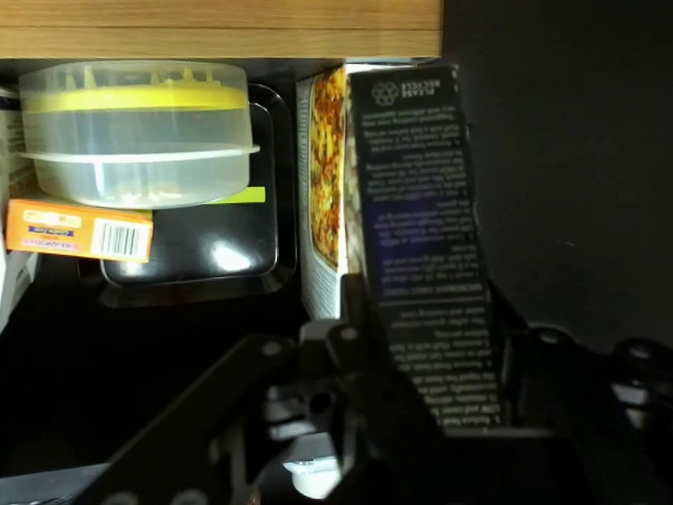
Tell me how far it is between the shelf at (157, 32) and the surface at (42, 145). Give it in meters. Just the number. 0.133
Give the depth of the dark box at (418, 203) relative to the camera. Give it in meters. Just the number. 0.143
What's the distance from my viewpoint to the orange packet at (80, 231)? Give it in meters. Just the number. 0.397
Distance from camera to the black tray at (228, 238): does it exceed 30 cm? yes
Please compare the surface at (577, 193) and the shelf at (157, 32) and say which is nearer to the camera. surface at (577, 193)
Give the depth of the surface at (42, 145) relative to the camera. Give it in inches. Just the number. 15.3
